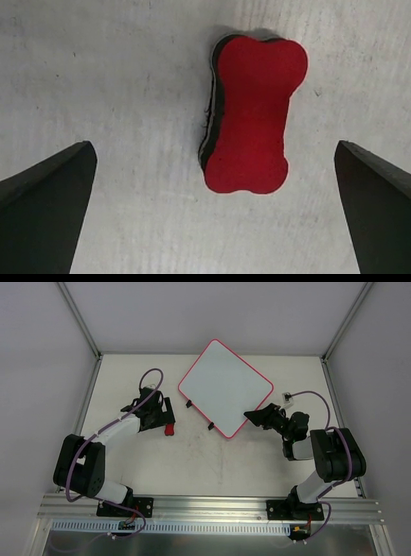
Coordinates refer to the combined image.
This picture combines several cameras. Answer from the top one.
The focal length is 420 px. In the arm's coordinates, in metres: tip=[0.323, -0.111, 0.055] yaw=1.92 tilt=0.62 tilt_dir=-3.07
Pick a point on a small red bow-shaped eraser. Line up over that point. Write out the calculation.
Small red bow-shaped eraser: at (250, 114)
Going straight down, the gripper lands at: (197, 113)
Offset right in the picture ≈ 0.021 m
Offset up in the picture ≈ 0.004 m
Picture right, in the arm's axes = (cos(yaw), sin(yaw)) = (cos(1.92), sin(1.92)) = (-0.342, 0.940)
Picture up, in the arm's axes = (-sin(yaw), cos(yaw)) = (-0.940, -0.342)
Move = offset right × picture right + offset up × picture up = 0.021 × (-0.342, 0.940) + 0.004 × (-0.940, -0.342) = (-0.011, 0.018) m
Goal = tip + move = (0.323, -0.111) + (-0.011, 0.018) = (0.312, -0.093) m
Length of the move = √((-0.011)² + 0.018²) = 0.021 m
Already lined up (within 0.02 m)? 0.021 ≥ 0.02, so no
